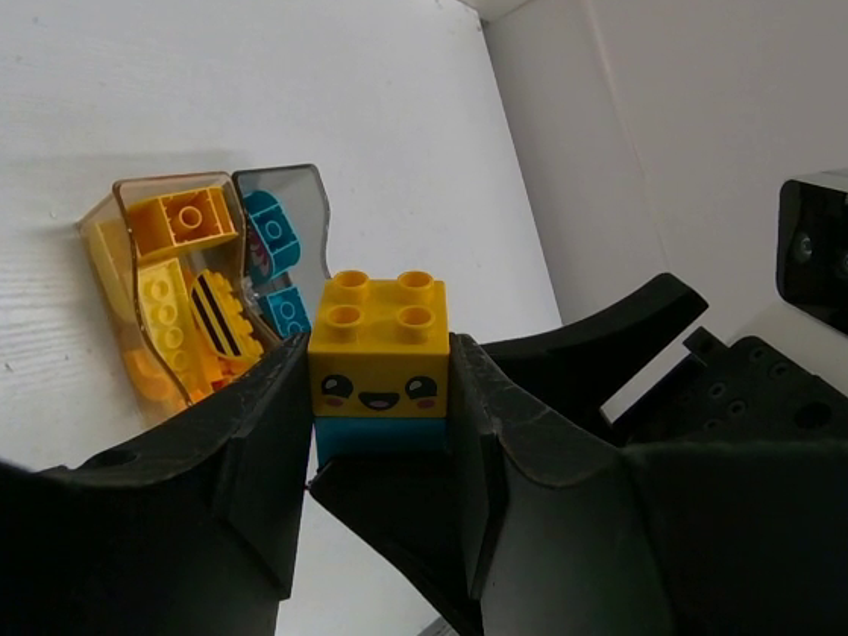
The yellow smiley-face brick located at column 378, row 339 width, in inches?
1.2 inches.
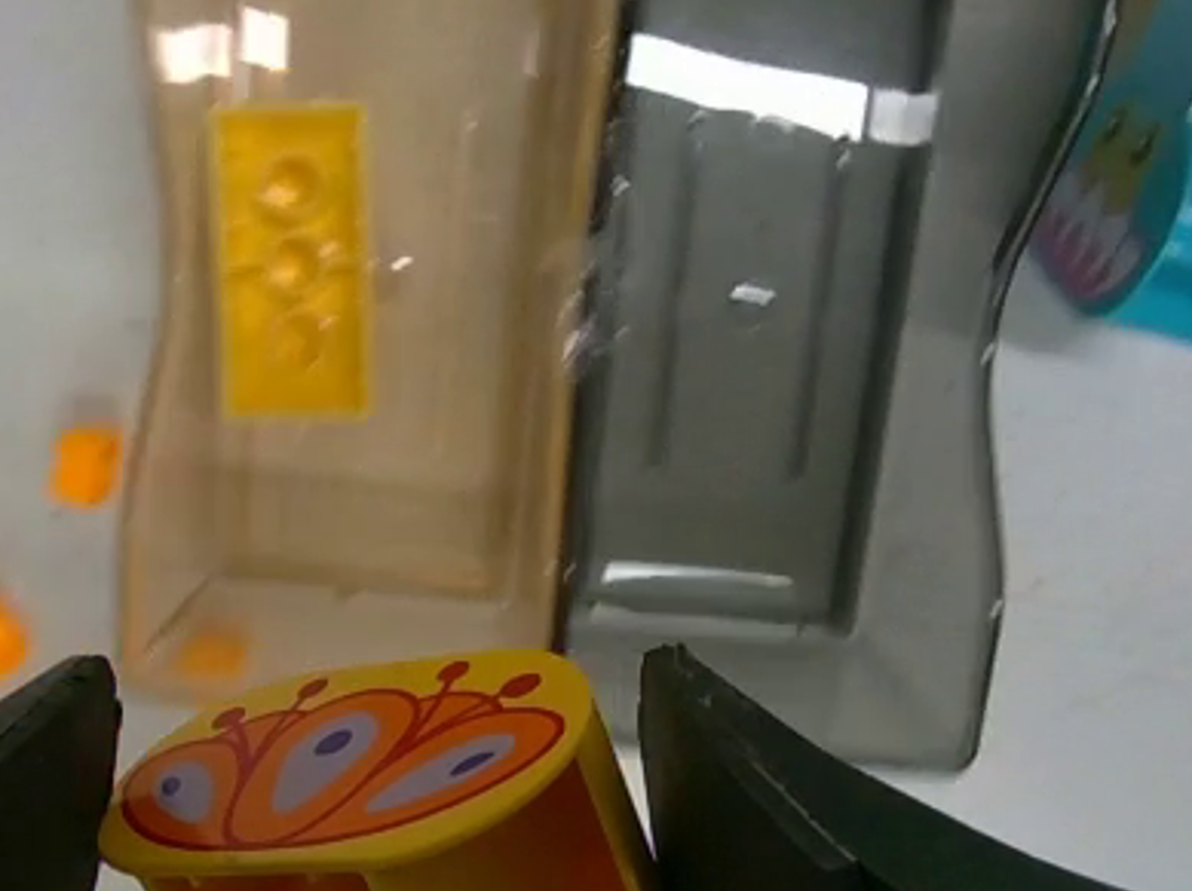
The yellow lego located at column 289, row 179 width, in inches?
1.2 inches.
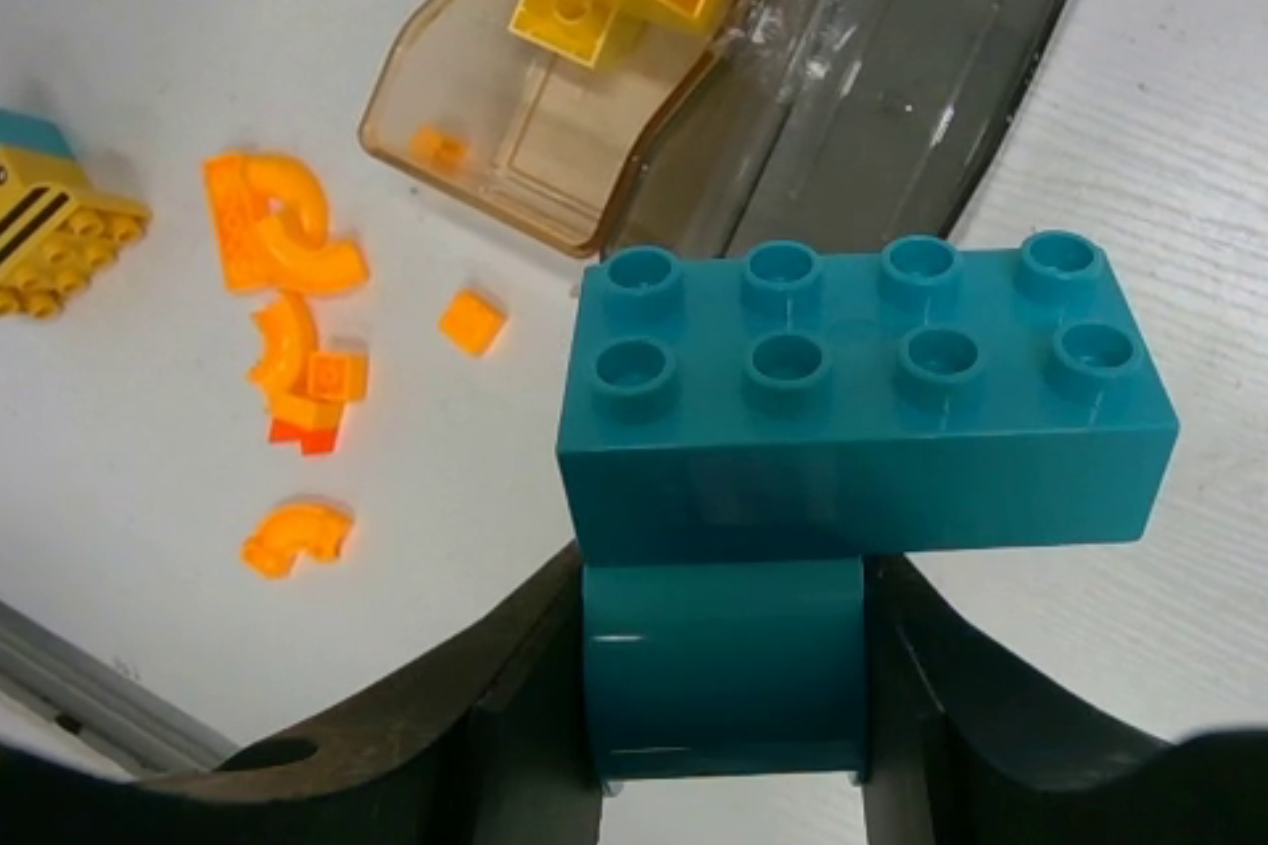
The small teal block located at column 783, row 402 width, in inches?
1.5 inches.
